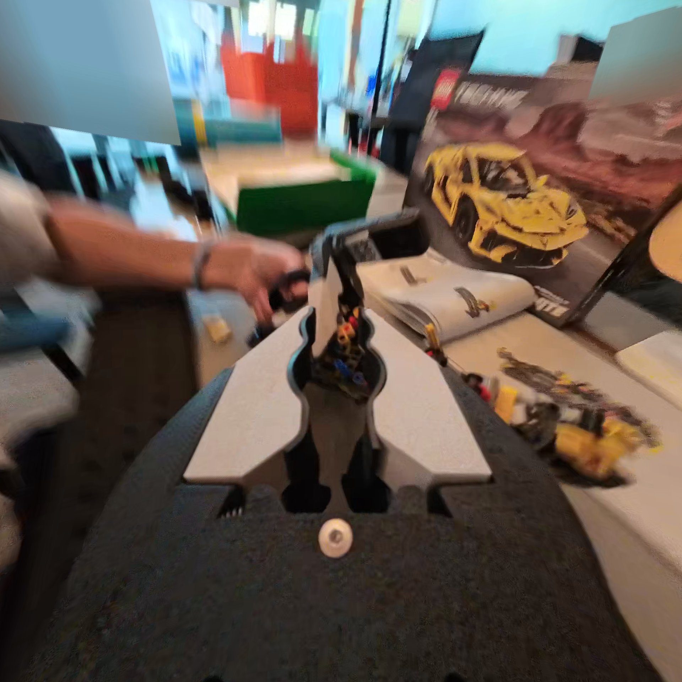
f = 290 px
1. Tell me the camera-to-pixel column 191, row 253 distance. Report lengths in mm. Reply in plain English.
304 mm, roughly.
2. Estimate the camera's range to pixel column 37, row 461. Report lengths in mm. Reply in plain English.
I'd estimate 241 mm.
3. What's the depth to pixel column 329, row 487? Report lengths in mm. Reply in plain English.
About 232 mm.
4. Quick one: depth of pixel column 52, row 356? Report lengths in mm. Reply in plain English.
Depth: 570 mm.
